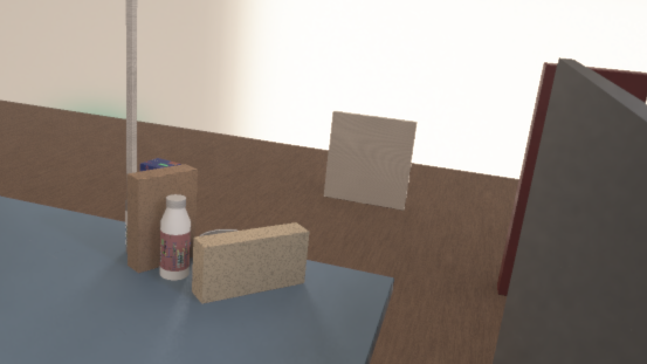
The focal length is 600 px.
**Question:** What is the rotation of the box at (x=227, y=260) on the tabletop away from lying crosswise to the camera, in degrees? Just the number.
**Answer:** 34

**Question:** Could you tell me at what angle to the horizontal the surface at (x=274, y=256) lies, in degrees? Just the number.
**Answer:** 90

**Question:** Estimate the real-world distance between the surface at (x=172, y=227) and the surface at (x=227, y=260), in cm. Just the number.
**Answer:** 10.5

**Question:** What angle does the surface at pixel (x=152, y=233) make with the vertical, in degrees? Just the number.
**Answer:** 0

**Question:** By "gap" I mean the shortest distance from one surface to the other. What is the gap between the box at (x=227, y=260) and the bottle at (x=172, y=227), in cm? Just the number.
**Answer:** 4.5

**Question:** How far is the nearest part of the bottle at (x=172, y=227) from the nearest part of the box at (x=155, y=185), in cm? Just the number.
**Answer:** 0.9

